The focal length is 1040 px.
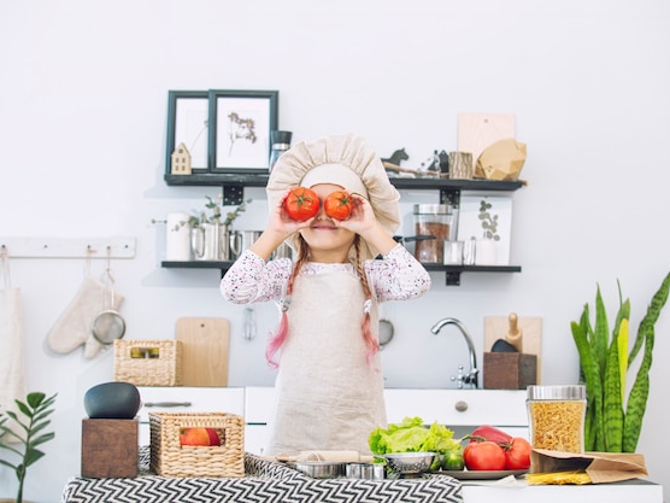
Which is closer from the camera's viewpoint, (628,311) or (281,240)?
(281,240)

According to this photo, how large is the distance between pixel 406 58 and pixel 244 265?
201 centimetres

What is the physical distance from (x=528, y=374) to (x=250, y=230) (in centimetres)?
119

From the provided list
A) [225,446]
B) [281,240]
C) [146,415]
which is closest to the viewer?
[225,446]

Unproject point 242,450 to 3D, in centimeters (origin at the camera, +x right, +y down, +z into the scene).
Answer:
(-16, 33, 176)

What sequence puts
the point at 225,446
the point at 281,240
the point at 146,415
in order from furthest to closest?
the point at 146,415 → the point at 281,240 → the point at 225,446

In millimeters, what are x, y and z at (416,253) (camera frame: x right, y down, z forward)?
(316, 9, 4052)

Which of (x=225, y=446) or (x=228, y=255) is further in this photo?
(x=228, y=255)

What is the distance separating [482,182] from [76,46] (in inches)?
67.6

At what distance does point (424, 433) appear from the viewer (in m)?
1.80

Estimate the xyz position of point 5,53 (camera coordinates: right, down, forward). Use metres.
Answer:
(-1.33, -0.80, 4.20)

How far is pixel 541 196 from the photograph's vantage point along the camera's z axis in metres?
4.26

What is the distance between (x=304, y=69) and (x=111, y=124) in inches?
31.7

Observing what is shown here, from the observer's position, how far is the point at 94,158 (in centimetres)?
417

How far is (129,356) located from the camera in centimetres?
382

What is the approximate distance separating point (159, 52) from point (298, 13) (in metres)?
0.58

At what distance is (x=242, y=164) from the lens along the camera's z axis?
4120 millimetres

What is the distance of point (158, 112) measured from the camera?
419 centimetres

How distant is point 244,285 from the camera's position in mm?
2496

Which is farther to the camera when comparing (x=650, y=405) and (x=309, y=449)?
(x=650, y=405)

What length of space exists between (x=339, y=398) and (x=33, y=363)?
1956mm

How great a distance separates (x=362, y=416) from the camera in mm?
2565

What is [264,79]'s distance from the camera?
4.21 metres
